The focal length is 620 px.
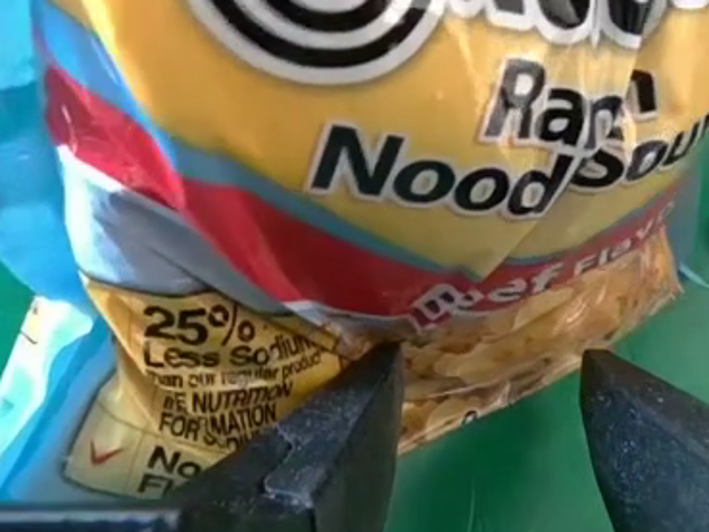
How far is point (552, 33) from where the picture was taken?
63mm

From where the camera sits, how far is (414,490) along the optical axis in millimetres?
114

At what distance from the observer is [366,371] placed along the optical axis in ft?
0.296

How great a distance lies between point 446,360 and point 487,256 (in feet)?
0.084

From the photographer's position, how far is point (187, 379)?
3.48 inches

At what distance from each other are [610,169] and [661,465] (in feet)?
0.120

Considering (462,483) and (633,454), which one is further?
(462,483)

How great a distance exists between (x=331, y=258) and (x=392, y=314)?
1.4 centimetres

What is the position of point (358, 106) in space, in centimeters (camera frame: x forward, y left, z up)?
(6.4, -0.1, 1.6)

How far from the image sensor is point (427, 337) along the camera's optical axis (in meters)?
0.093

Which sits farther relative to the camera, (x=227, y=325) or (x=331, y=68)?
(x=227, y=325)

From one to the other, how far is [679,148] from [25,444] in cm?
9.9

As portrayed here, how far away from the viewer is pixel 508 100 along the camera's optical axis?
65mm

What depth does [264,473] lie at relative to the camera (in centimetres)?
6.5

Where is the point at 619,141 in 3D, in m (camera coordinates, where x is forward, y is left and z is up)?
(0.070, -0.031, 0.015)

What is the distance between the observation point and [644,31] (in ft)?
0.214

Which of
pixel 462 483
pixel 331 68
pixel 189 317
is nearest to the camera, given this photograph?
pixel 331 68

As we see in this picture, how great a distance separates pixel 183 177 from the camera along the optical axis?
6.9 centimetres

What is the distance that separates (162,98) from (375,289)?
3.4cm

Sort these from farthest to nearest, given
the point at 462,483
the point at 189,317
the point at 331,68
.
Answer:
the point at 462,483, the point at 189,317, the point at 331,68

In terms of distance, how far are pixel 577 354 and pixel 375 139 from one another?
0.191ft

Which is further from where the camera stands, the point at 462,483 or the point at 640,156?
the point at 462,483

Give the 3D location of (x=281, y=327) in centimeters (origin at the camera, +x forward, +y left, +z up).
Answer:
(8.7, 1.0, -0.8)
